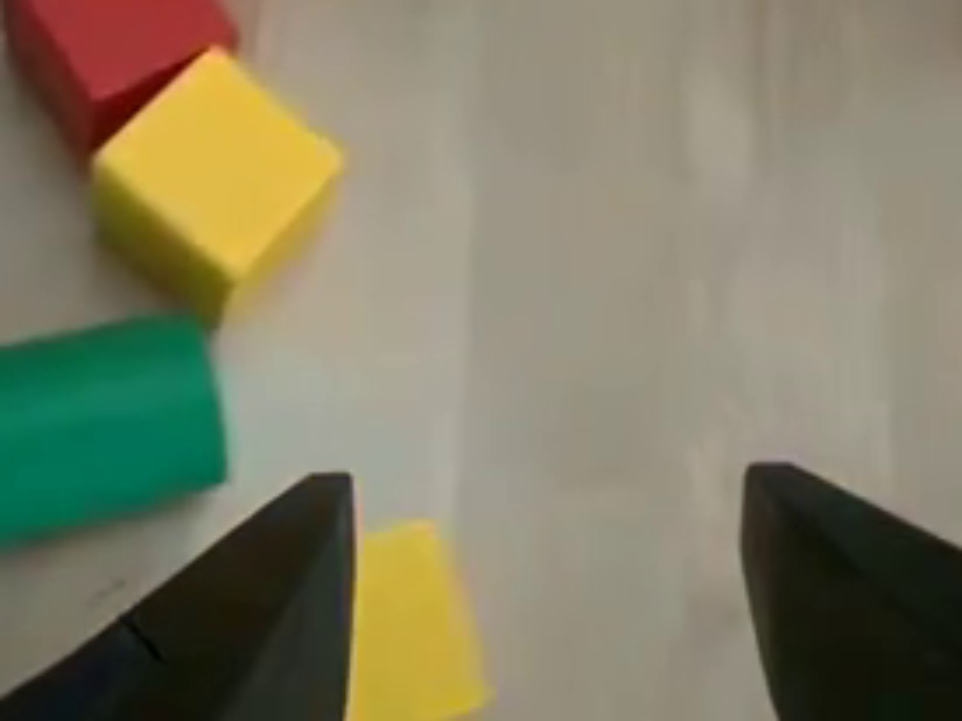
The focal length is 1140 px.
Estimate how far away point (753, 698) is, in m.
0.21
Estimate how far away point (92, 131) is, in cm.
19.0
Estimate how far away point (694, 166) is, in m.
0.24
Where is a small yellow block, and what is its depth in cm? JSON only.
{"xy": [418, 631], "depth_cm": 17.0}
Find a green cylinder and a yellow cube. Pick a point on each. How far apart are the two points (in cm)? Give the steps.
Green cylinder: at (1, 442), depth ≈ 16.4 cm
Yellow cube: at (215, 176), depth ≈ 18.1 cm
Offset in the image plane ≈ 4.9 cm
Depth offset = 18.1 - 16.4 = 1.7 cm
Straight-line distance = sqrt(offset in the image plane^2 + depth offset^2) = sqrt(4.9^2 + 1.7^2) = 5.2 cm
